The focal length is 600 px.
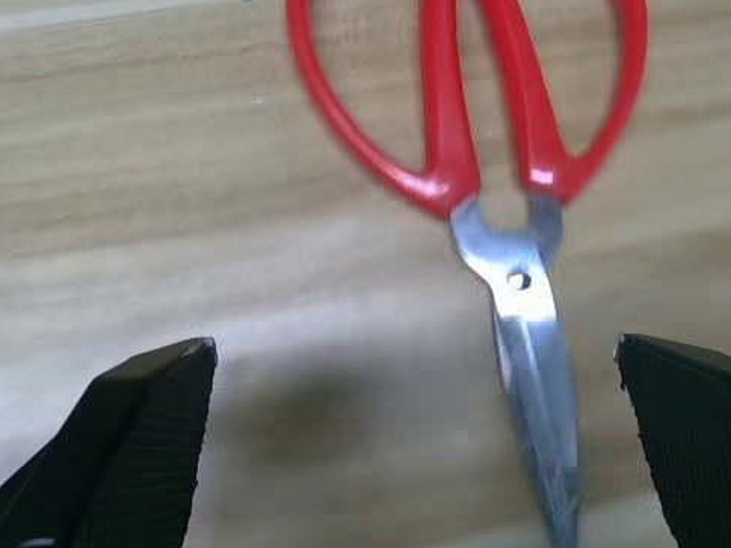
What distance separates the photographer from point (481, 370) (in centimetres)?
13.7

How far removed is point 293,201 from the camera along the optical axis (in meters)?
0.145

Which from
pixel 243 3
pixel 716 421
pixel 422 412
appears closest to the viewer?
pixel 716 421

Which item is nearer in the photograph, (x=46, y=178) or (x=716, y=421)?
(x=716, y=421)

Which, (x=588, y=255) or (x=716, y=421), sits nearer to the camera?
(x=716, y=421)

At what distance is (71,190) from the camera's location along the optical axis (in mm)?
143

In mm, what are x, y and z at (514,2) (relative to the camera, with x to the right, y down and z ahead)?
(38, -69, 154)

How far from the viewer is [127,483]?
2.66 inches

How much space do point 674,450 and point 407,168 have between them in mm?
86

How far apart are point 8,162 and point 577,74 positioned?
143 mm

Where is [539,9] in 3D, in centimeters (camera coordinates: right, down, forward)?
(4.6, -7.0, 15.9)

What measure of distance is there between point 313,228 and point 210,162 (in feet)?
0.099

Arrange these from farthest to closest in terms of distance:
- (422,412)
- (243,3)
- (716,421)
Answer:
(243,3) → (422,412) → (716,421)

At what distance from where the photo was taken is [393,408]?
0.135 meters

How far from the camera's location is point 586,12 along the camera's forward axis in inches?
6.28

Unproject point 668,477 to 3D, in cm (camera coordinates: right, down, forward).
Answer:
(4.5, 3.0, 8.6)

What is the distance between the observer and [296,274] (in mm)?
141

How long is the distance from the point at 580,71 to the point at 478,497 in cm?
11.0

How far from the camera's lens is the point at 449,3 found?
15.1 cm

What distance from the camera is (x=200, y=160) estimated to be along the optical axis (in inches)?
5.76

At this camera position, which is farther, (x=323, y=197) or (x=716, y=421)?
(x=323, y=197)

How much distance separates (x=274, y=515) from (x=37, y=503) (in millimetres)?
75
